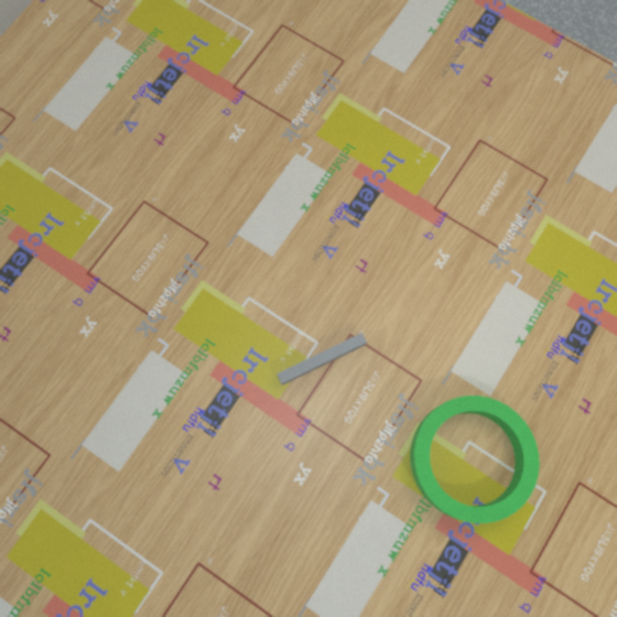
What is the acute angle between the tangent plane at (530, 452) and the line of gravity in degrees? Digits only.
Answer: 90
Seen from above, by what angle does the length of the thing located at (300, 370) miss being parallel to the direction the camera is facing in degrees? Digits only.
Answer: 63
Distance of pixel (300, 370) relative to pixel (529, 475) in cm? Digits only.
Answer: 20.4
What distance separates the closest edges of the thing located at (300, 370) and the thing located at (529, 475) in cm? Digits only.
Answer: 7.9
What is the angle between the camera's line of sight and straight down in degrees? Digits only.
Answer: 14
